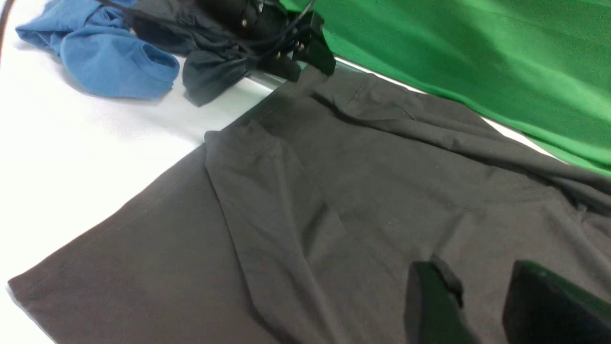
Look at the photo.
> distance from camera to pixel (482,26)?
Roughly 555 mm
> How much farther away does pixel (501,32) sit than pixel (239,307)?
Roughly 106 mm
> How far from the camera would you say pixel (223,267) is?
Roughly 468 mm
